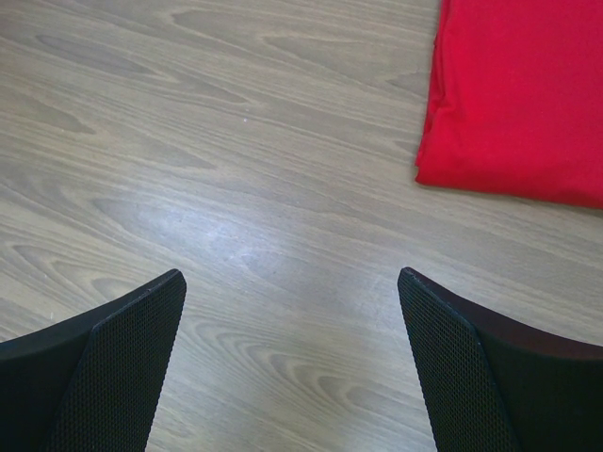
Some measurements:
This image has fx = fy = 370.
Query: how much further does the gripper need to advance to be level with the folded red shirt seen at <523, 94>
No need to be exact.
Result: 19 cm.
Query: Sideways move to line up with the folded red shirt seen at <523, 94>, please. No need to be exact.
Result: Right: 19 cm.
